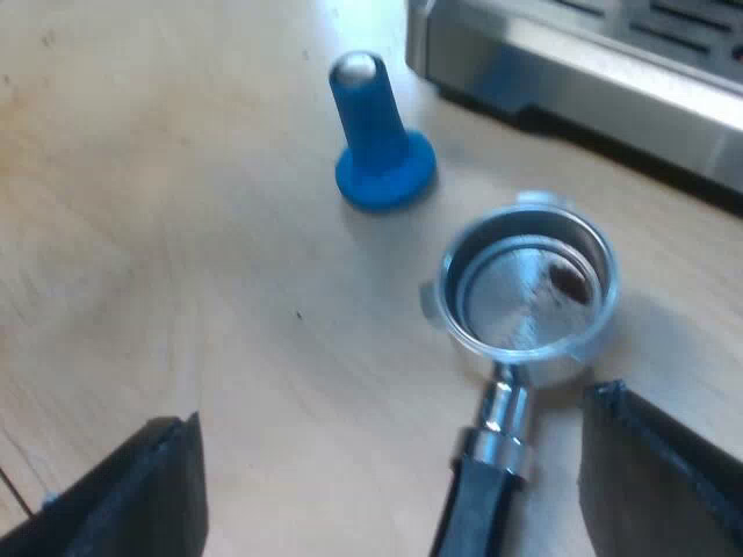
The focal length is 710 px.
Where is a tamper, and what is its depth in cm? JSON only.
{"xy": [377, 134], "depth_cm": 31.6}
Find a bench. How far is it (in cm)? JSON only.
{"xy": [174, 232], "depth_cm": 37.2}
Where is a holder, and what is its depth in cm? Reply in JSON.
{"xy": [527, 290], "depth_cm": 25.1}
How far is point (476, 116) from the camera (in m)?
0.37
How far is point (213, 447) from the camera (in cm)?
29.6
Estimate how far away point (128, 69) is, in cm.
46.6
